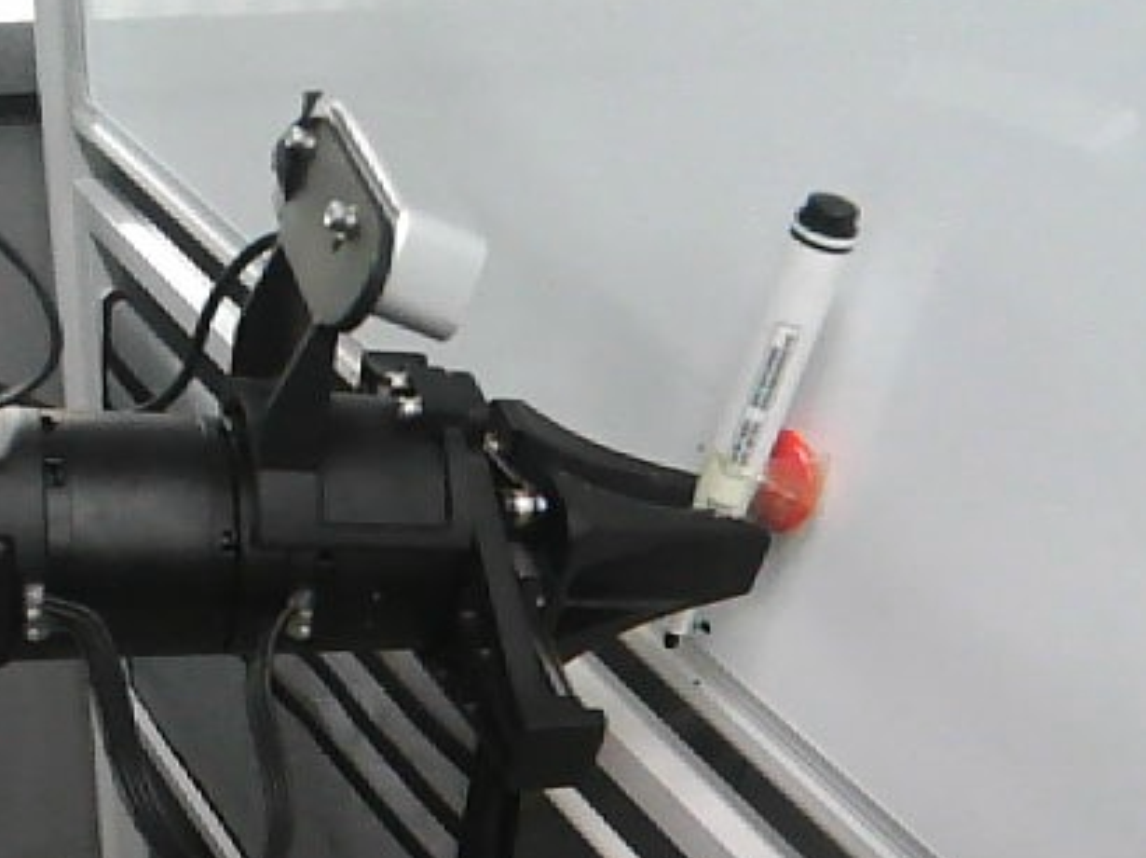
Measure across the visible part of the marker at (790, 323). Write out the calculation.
True size ≈ 8.5 cm
Opposite edges: (721, 513), (836, 198)
Size in pixels = √((836 − 721)² + (513 − 198)²) = 335 px
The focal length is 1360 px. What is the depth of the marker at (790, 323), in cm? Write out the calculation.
Depth = focal length × true size ÷ size in pixels = 1360 × 8.5 ÷ 335 = 34.5 cm
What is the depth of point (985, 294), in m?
0.304
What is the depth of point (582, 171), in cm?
40.2
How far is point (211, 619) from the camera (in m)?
0.301
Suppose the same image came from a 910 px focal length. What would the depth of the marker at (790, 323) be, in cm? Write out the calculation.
Depth = focal length × true size ÷ size in pixels = 910 × 8.5 ÷ 335 = 23.1 cm
